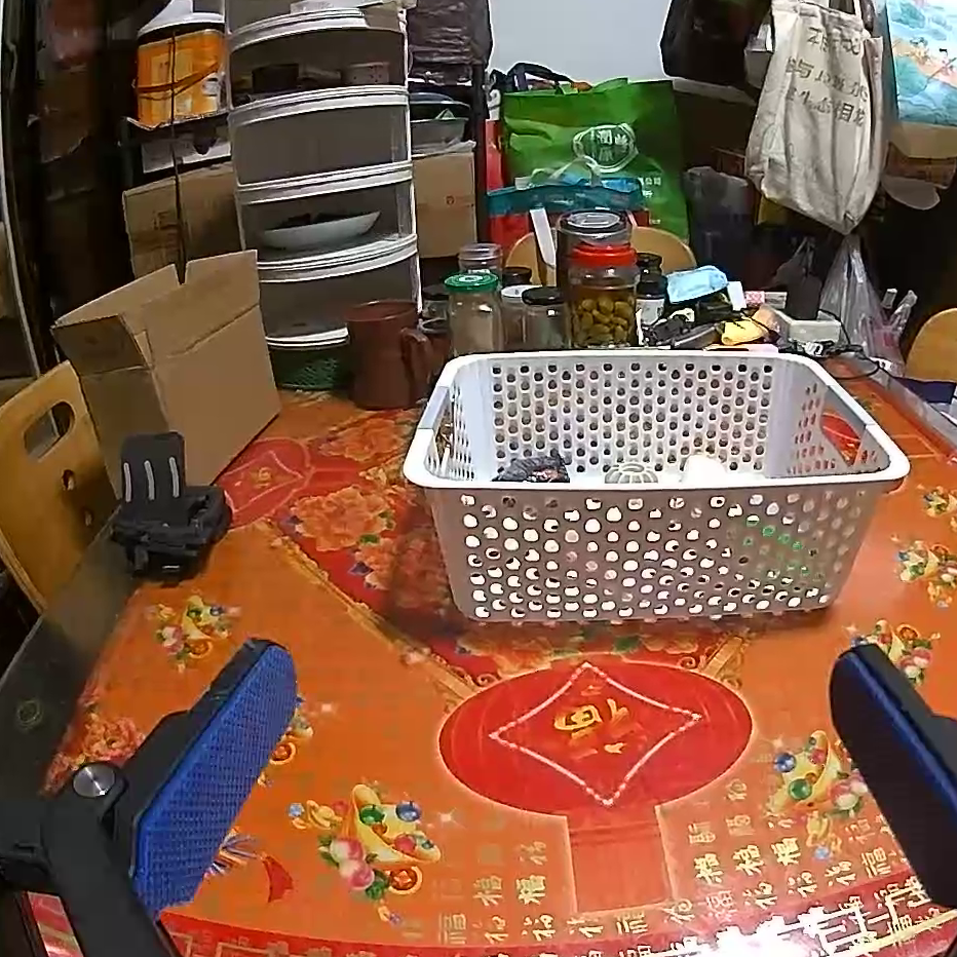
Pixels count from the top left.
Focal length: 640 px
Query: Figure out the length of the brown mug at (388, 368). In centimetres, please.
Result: Roughly 12.4 centimetres at its longest.
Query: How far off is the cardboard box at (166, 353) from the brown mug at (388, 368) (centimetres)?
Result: Just about 27.0 centimetres.
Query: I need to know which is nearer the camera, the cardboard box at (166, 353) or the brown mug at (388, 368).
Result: The cardboard box.
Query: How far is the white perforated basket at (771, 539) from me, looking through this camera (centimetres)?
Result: Roughly 36.3 centimetres from the viewpoint.
